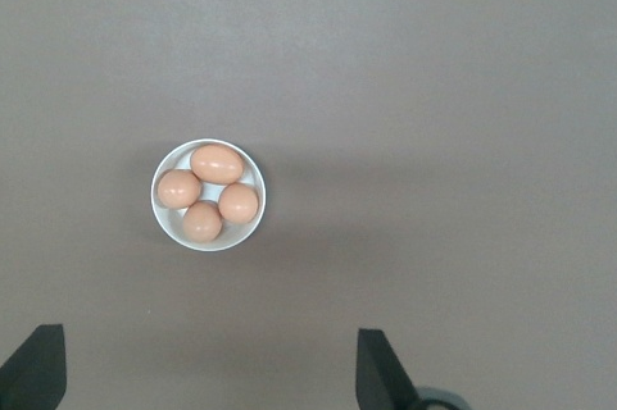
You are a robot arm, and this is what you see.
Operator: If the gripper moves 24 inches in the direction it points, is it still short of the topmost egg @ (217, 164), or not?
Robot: No.
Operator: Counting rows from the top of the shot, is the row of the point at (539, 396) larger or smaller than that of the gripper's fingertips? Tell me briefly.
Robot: The row number is larger for the point at (539, 396).
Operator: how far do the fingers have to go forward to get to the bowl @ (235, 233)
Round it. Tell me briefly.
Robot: 14 inches along the approach axis.
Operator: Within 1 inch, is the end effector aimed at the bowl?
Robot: No.
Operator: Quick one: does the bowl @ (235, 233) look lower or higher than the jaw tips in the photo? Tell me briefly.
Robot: The bowl @ (235, 233) is higher in the photo.
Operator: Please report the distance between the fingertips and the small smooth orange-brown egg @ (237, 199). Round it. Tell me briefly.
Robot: I'd put it at 14 inches.
